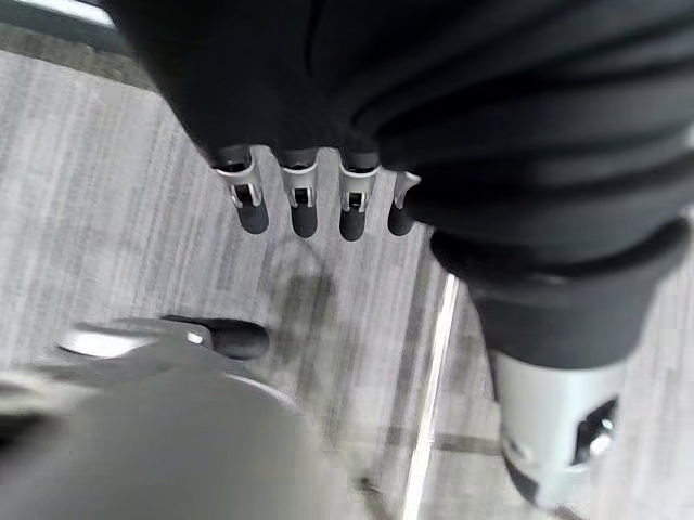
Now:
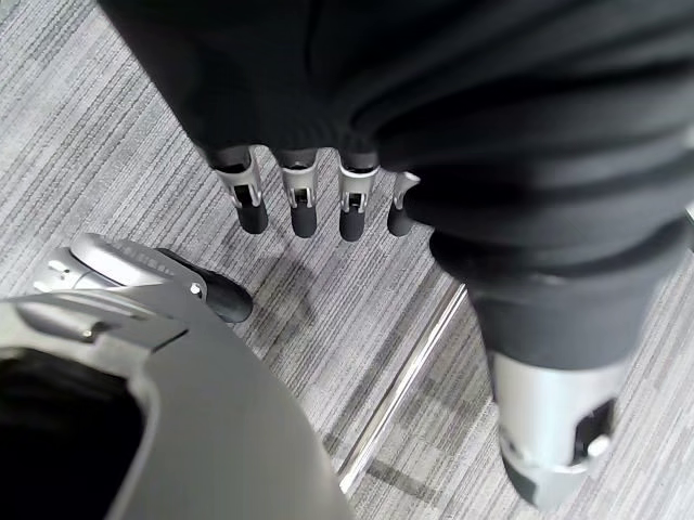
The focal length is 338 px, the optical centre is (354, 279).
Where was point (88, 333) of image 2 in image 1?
moved
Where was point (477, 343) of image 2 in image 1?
hidden
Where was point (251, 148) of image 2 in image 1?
on the gripper
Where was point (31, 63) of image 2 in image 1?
out of view
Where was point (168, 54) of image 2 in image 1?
on the gripper
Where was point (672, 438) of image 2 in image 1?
out of view
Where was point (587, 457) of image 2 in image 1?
on the gripper
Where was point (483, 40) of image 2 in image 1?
on the gripper
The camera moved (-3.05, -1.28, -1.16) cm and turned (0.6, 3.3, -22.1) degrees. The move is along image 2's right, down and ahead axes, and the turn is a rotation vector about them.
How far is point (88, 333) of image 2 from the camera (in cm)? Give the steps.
Same point in image 1: it moved, so can't triangulate
Depth: about 15.0 cm
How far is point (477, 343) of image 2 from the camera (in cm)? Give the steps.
Same point in image 1: hidden, so can't triangulate
Depth: about 73.0 cm
